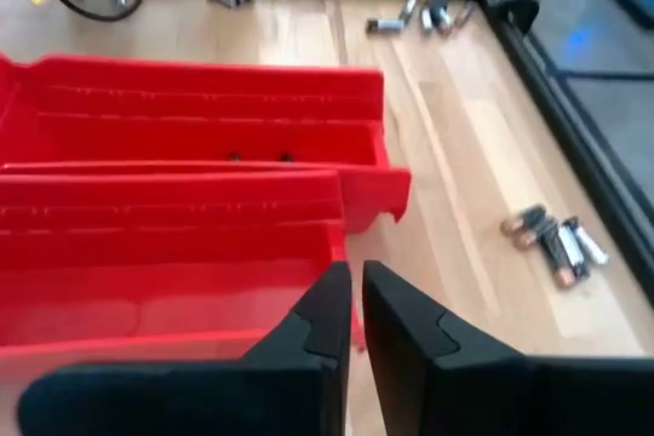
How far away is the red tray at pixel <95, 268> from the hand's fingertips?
261 mm.
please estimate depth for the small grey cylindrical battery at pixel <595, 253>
358 mm.
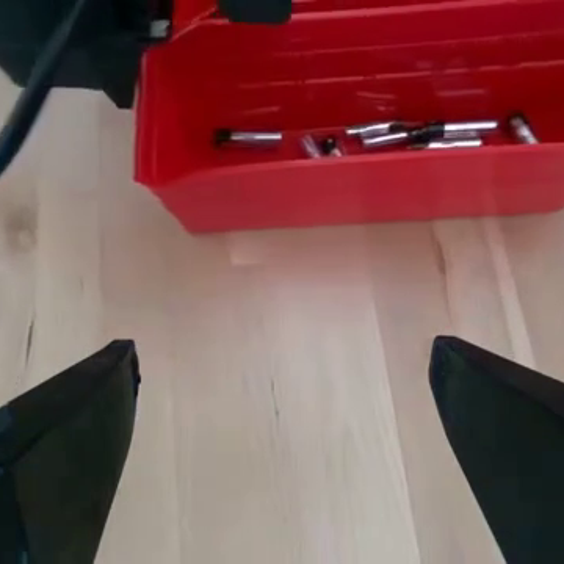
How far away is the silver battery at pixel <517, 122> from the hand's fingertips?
341 mm.
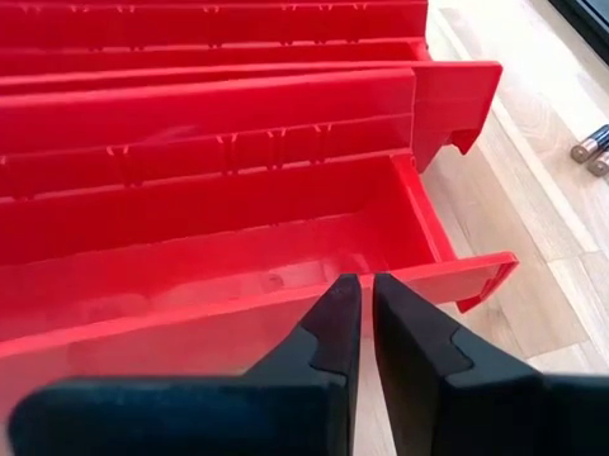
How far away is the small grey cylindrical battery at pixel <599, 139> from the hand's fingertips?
311 mm.
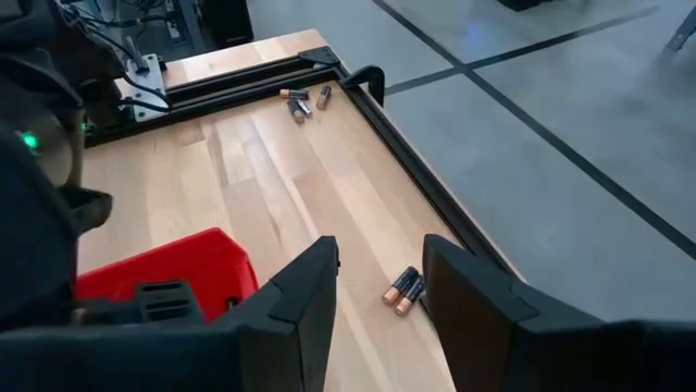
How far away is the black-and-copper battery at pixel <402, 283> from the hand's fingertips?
281 mm.
